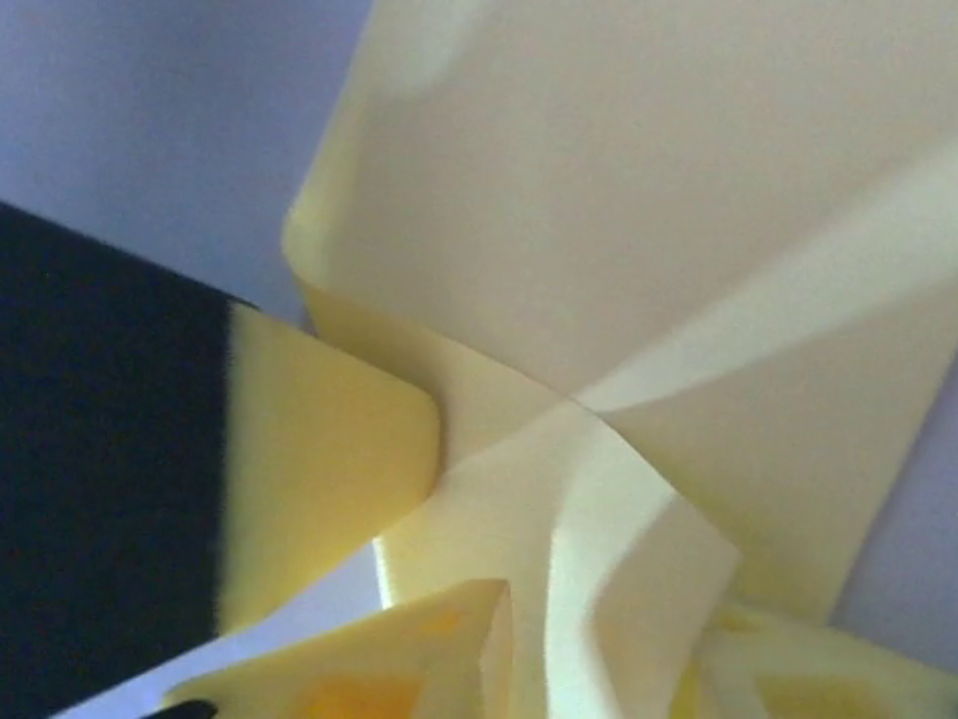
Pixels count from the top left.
In the image from the wrist camera, what shift lines the gripper up on the paper seen at (746,152) in m? Roughly is fine.
Answer: You'd go 0.02 m to the right and 0.05 m up.
How much reach is still needed along the approach axis to get level with the paper seen at (746,152) in m? Roughly is fine.
Answer: 0.03 m from the fingertips.
